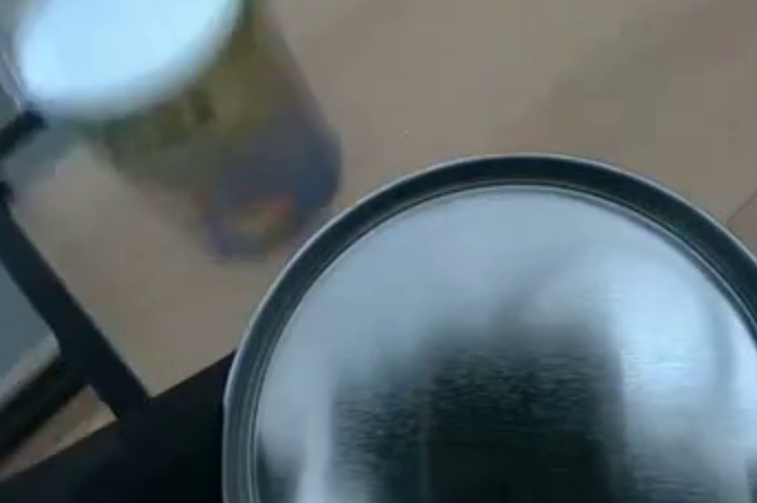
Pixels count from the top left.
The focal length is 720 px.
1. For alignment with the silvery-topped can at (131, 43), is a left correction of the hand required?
Yes.
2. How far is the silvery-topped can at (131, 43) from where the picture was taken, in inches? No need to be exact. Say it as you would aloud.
Seven inches.
